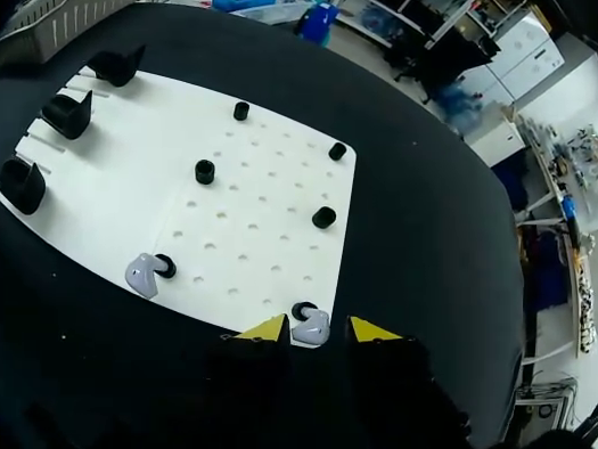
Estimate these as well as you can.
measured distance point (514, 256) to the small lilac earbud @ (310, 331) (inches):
15.9
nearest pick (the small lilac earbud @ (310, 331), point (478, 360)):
small lilac earbud @ (310, 331)
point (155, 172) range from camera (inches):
5.2
